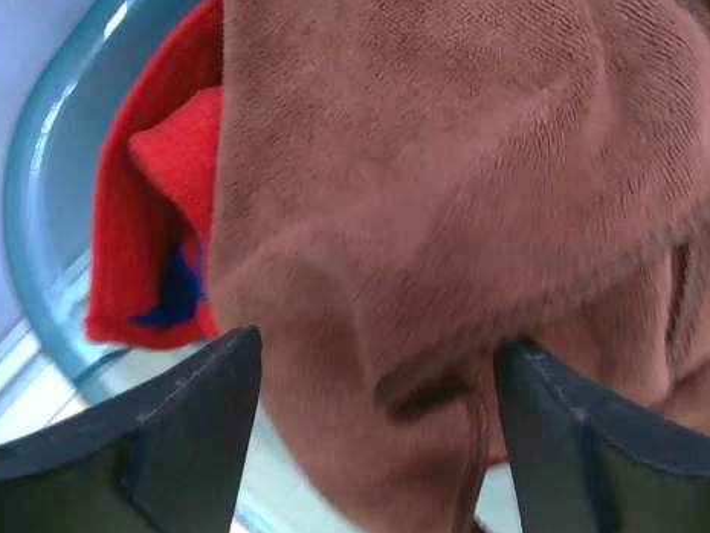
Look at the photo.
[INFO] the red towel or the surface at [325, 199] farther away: The red towel.
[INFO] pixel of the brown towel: [487, 130]
